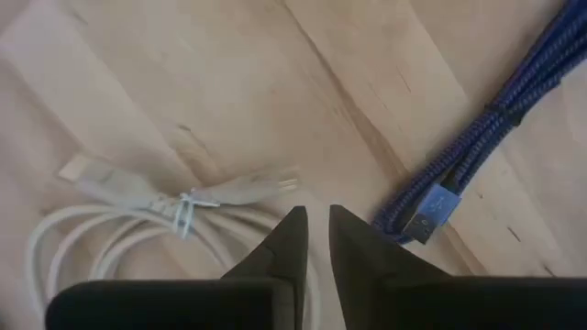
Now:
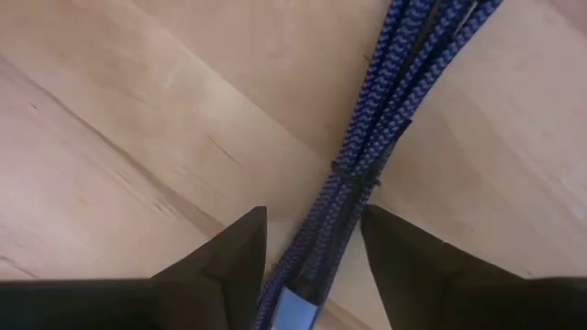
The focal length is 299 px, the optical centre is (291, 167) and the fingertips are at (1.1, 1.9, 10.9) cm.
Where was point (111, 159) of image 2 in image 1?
[314, 65]
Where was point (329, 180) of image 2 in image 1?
[485, 115]
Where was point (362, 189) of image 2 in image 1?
[508, 125]
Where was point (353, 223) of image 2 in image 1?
[493, 148]
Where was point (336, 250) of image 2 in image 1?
[476, 165]
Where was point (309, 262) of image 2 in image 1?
[460, 167]
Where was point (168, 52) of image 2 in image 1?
out of view
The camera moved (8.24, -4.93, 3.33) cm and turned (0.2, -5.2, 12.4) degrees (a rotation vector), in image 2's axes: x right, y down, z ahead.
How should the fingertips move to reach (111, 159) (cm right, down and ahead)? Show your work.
In image 1: (314, 65)
Lens distortion: small
Corrected for the turn = (314, 65) rotated by (-0.2, 5.2, -12.4) degrees = (319, 60)
Parallax in x = 319 - 111 = 208 px
Pixels from centre = 319 - 291 = 28 px
Depth = (focal length * move right - pixels from centre * move ahead) / parallax = (299 * 8.24 - 28 * 3.33) / 208 = (2463.76 - 93.24) / 208 = 2370.52 / 208 = 11.4 cm
Right of the camera = (x - centre x) * depth / focal length = (111 - 291) * 11.4 / 299 = -6.9 cm
Down from the camera = (y - centre y) * depth / focal length = (159 - 167) * 11.4 / 299 = -0.3 cm
Offset = (right, down, depth) - fingertips = (-6.9, -0.3, 11.4) - (1.1, 1.9, 10.9) = (-8.0, -2.2, 0.5) cm
Between the fingers? no
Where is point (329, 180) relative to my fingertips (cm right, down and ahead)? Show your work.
In image 1: (485, 115)
Lens distortion: small
Corrected for the turn = (485, 115) rotated by (-0.2, 5.2, -12.4) degrees = (509, 67)
Parallax in x = 509 - 329 = 180 px
Pixels from centre = 509 - 291 = 218 px
Depth = (focal length * move right - pixels from centre * move ahead) / parallax = (299 * 8.24 - 218 * 3.33) / 180 = (2463.76 - 725.94) / 180 = 1737.82 / 180 = 9.7 cm
Right of the camera = (x - centre x) * depth / focal length = (329 - 291) * 9.7 / 299 = 1.2 cm
Down from the camera = (y - centre y) * depth / focal length = (180 - 167) * 9.7 / 299 = 0.4 cm
Offset = (right, down, depth) - fingertips = (1.2, 0.4, 9.7) - (1.1, 1.9, 10.9) = (0.1, -1.5, -1.2) cm
Between the fingers? no
